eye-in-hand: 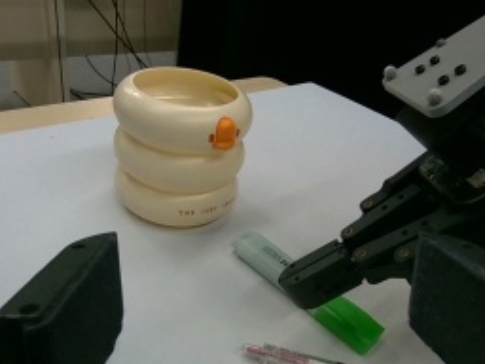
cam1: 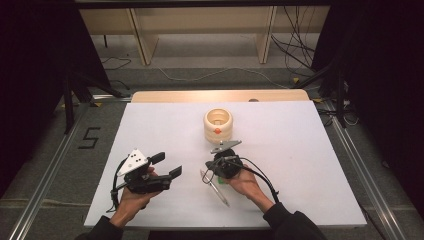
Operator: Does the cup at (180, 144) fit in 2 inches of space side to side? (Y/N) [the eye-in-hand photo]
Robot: N
